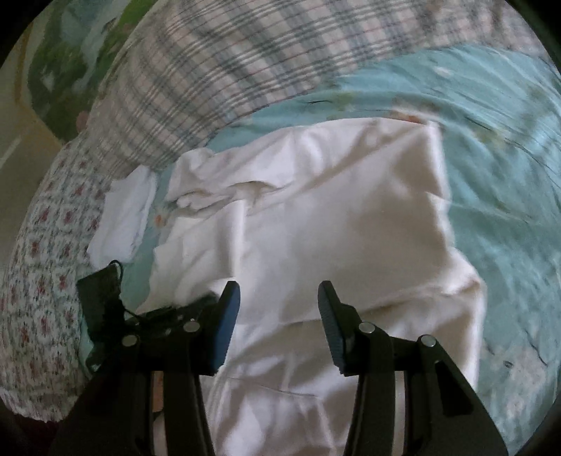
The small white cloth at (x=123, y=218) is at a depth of 52 centimeters.
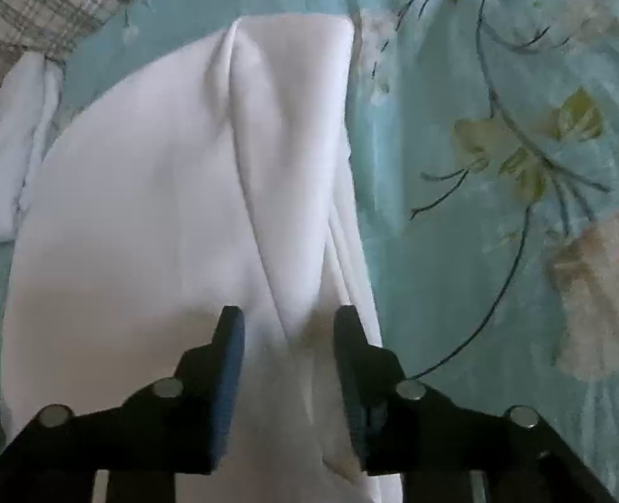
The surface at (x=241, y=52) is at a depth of 19 centimeters.
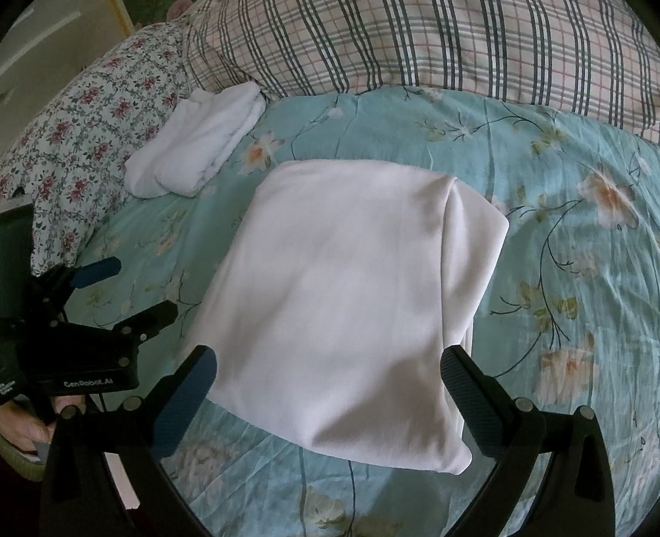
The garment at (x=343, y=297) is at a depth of 20 centimeters.
